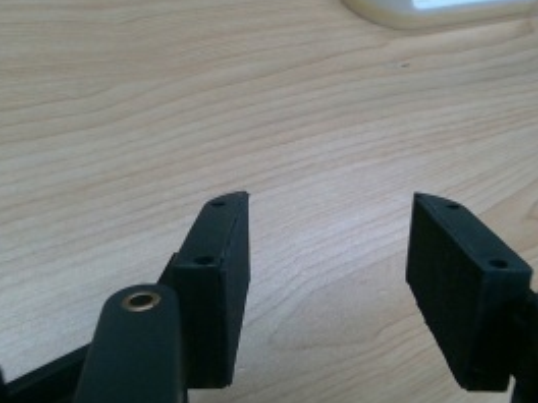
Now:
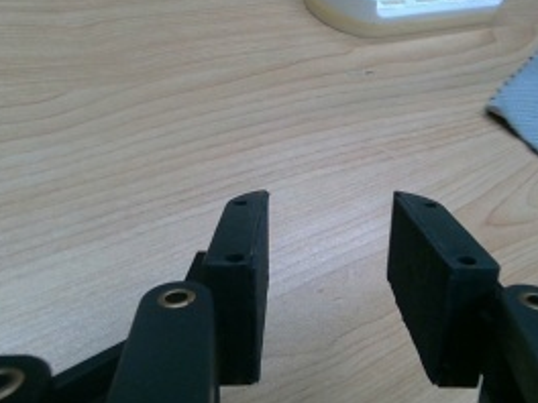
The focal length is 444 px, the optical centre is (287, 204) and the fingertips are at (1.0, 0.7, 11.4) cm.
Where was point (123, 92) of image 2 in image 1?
[165, 86]
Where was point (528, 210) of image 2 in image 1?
out of view
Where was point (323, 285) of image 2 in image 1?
[365, 277]
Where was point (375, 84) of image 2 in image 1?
[412, 76]
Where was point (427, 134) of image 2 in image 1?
[466, 127]
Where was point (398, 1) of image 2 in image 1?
out of view
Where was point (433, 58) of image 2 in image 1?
[469, 49]
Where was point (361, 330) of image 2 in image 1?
[405, 322]
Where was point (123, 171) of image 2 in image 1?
[167, 164]
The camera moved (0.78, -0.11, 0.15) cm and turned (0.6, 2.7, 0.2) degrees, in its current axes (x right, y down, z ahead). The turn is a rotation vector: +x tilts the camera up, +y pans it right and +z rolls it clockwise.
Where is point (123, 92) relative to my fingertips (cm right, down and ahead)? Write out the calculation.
Same point in image 1: (165, 86)
Lens distortion: small
Corrected for the turn = (165, 86) rotated by (-0.6, -2.7, -0.2) degrees = (142, 90)
Shift in x = 142 - 123 = 19 px
Pixels from centre = 142 - 287 = -145 px
Depth = (focal length × move right - pixels from centre × move ahead) / shift = (444 × 0.78 - (-145) × 0.15) / 19 = (346.32 - (-21.75)) / 19 = 368.07 / 19 = 19.4 cm
Right of the camera = (x - centre x) × depth / focal length = (123 - 287) × 19.4 / 444 = -7.2 cm
Down from the camera = (y - centre y) × depth / focal length = (92 - 204) × 19.4 / 444 = -4.9 cm
From the fingertips = (right, down, depth) - fingertips = (-7.2, -4.9, 19.4) - (1.0, 0.7, 11.4) = (-8.2, -5.6, 8.0) cm
Between the fingers? no
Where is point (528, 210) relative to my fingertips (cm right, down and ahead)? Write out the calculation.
Same point in image 1: out of view, so can't triangulate
Estimated depth ≈ 21.0 cm
Right of the camera = (x - centre x) × depth / focal length = (528 - 287) × 21.0 / 444 = 11.4 cm
Down from the camera = (y - centre y) × depth / focal length = (210 - 204) × 21.0 / 444 = 0.3 cm
From the fingertips = (right, down, depth) - fingertips = (11.4, 0.3, 21.0) - (1.0, 0.7, 11.4) = (10.4, -0.4, 9.6) cm
Between the fingers? no
